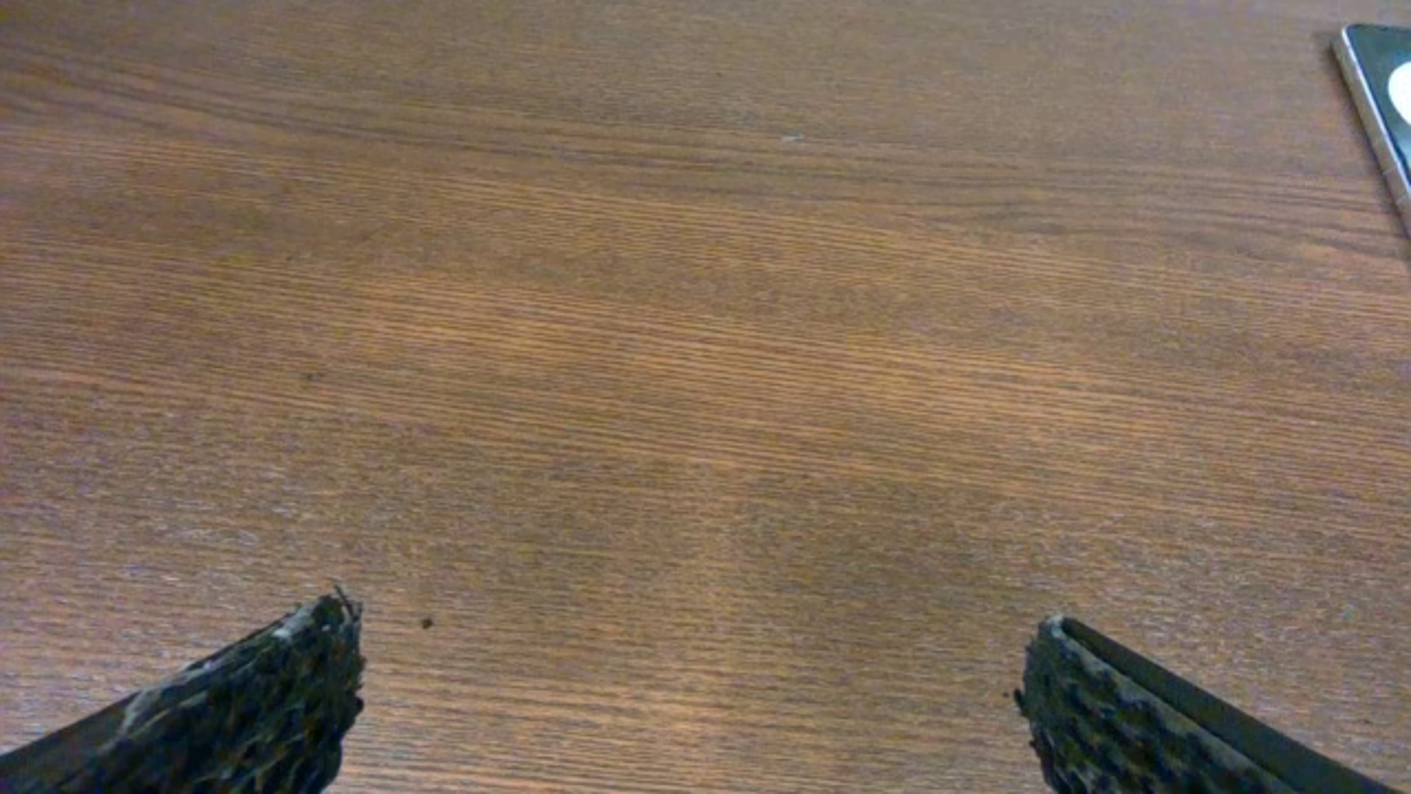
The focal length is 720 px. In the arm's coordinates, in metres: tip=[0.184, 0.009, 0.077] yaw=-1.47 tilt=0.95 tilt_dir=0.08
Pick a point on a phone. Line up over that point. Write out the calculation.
Phone: pixel (1374, 45)
Going straight down, the gripper lands at: (687, 709)
Error right in the image ≈ 0.282 m
Error up in the image ≈ 0.257 m
Image right, in the arm's axes = (cos(yaw), sin(yaw)) = (cos(-1.47), sin(-1.47)) = (0.101, -0.995)
Image up, in the arm's axes = (-sin(yaw), cos(yaw)) = (0.995, 0.101)
Move = error right · image right + error up · image up = 0.282 · (0.101, -0.995) + 0.257 · (0.995, 0.101) = (0.284, -0.255) m
New position = tip + move = (0.184, 0.009) + (0.284, -0.255) = (0.468, -0.246) m
Length of the move = √(0.284² + (-0.255)²) = 0.382 m
Already lined up (within 0.02 m)? 0.382 ≥ 0.02, so no
